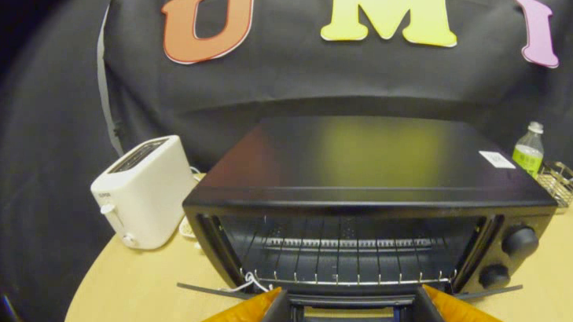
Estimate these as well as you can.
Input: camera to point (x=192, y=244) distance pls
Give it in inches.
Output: 16.1
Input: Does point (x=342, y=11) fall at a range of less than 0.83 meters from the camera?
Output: yes
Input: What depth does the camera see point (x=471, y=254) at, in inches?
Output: 6.4
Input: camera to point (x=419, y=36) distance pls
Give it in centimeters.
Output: 50.4
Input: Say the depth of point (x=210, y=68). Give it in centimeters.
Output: 63.2
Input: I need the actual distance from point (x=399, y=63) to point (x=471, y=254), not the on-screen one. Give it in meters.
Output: 0.546
